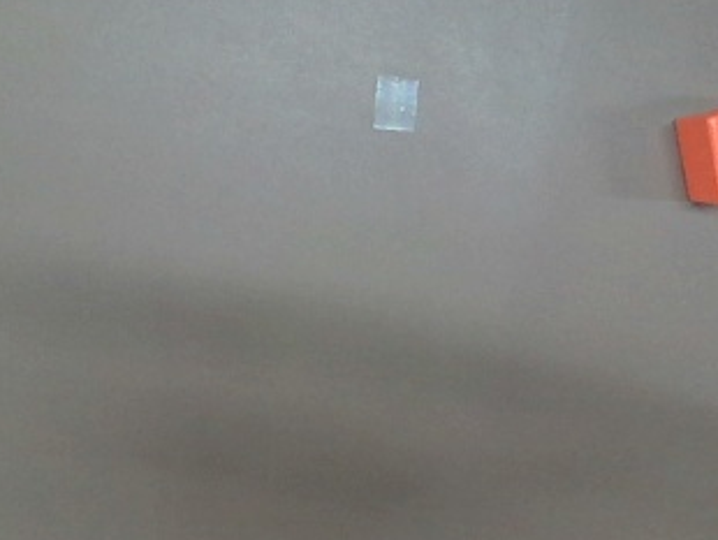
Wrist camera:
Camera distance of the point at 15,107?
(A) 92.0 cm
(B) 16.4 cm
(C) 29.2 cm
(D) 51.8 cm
D
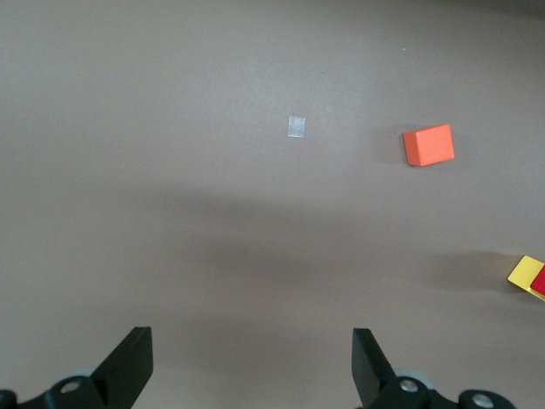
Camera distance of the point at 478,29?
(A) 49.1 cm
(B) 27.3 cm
A
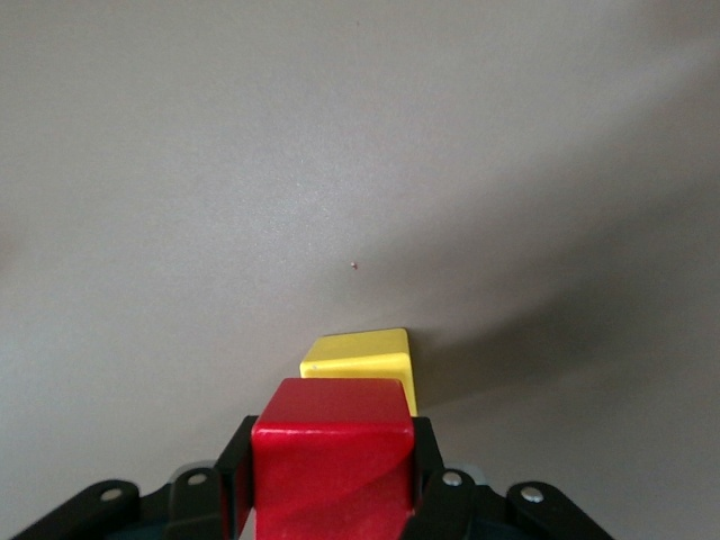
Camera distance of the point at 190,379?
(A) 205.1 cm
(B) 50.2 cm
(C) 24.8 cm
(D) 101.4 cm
C
